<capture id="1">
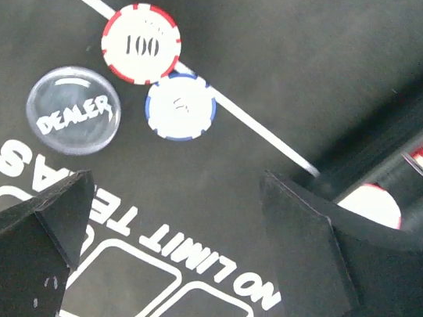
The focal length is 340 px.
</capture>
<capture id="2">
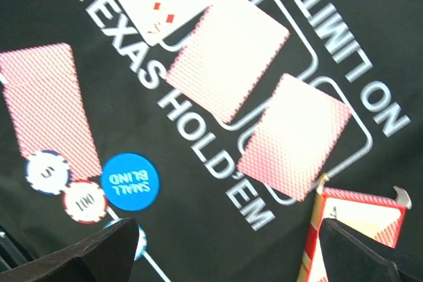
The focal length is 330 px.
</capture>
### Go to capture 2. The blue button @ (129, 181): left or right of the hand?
left

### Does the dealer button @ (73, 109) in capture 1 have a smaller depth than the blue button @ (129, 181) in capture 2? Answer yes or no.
yes

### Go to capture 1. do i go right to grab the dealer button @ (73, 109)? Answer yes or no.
no

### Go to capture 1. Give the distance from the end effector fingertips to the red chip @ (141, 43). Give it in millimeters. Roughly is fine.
approx. 71 millimetres

